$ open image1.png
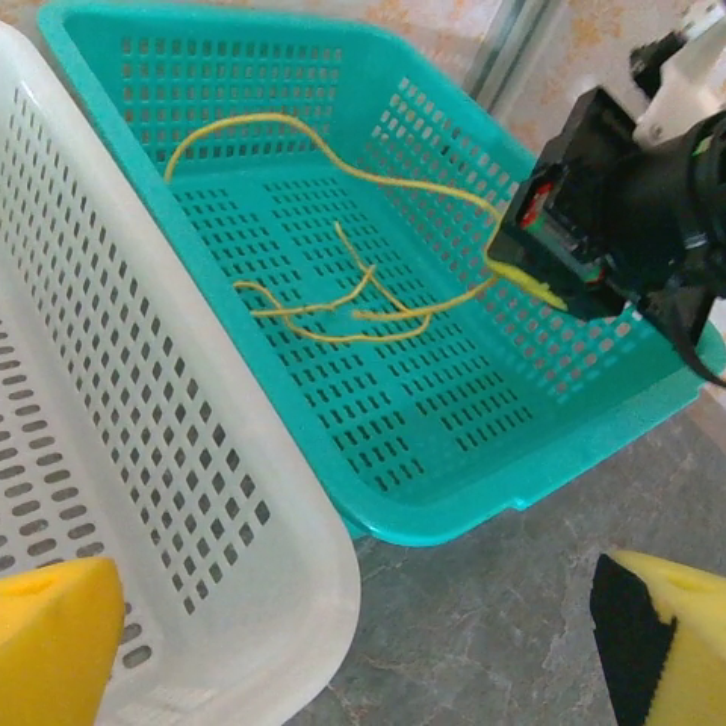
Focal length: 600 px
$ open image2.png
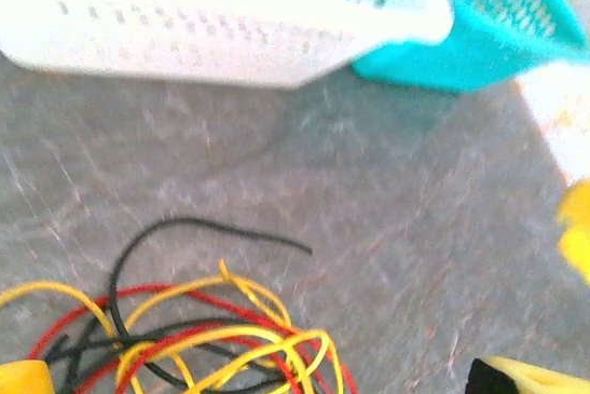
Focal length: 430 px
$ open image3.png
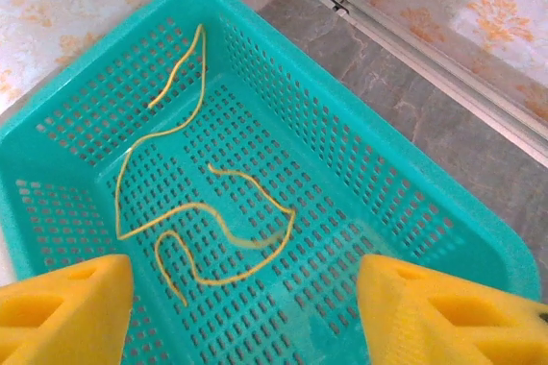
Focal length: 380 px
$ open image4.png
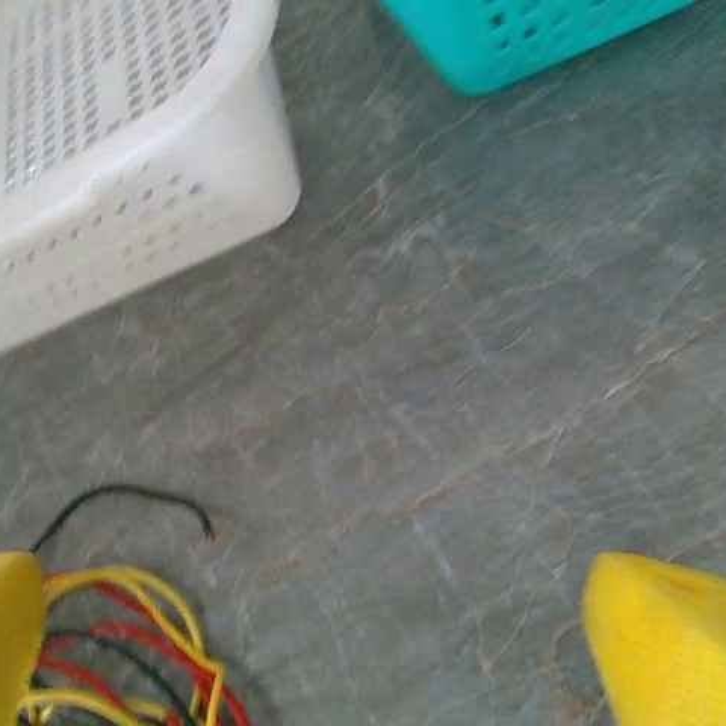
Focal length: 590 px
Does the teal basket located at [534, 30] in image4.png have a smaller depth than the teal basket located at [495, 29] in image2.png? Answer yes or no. Yes.
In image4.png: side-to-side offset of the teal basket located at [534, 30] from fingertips Right 7.5 centimetres.
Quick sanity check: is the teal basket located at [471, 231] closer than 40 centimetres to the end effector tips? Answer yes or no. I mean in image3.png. Yes.
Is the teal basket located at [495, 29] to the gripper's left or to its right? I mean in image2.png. Right.
